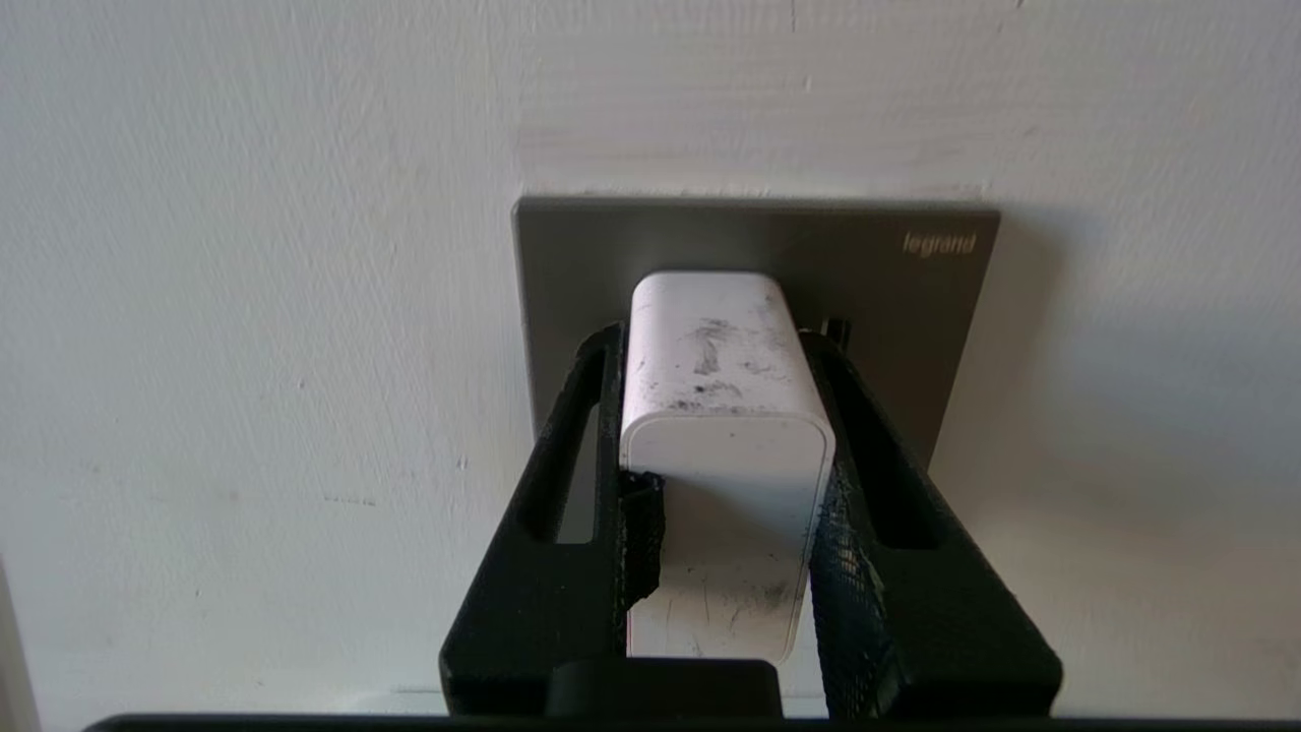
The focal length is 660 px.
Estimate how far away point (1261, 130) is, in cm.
11.6
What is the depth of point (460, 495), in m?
0.169
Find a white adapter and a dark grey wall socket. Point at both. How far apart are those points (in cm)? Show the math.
White adapter: at (725, 418), depth ~ 8.8 cm
Dark grey wall socket: at (874, 267), depth ~ 12.3 cm
Difference across the image ~ 4.1 cm
Depth difference = 12.3 - 8.8 = 3.5 cm
Straight-line distance = sqrt(difference across the image**2 + depth difference**2) = sqrt(4.1**2 + 3.5**2) = 5.4 cm
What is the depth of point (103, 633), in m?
0.208
